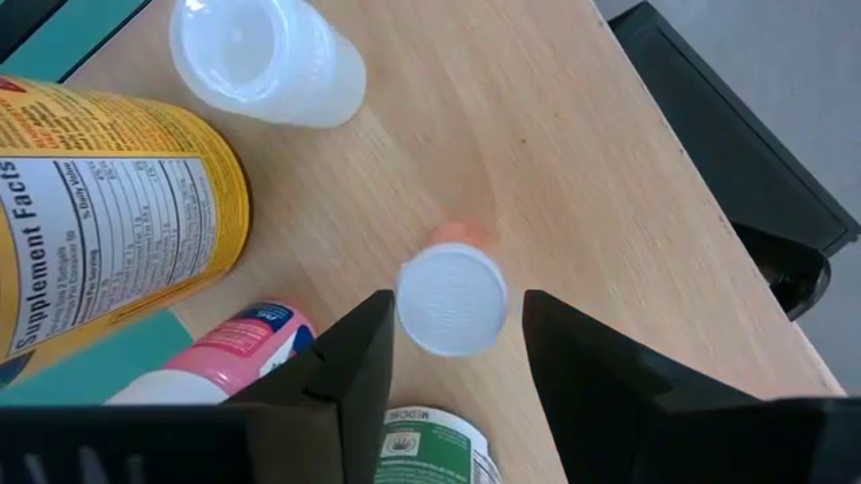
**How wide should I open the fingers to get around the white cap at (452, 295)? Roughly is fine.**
In reality, the white cap at (452, 295) is 2 centimeters wide.

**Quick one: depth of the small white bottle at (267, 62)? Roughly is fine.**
The small white bottle at (267, 62) sits 10 centimeters from the camera.

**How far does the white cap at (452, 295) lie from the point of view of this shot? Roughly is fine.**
From the viewpoint of this photo, the white cap at (452, 295) is 9 centimeters away.

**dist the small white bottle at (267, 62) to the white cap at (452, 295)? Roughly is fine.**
As the crow flies, the small white bottle at (267, 62) to the white cap at (452, 295) is 7 centimeters.

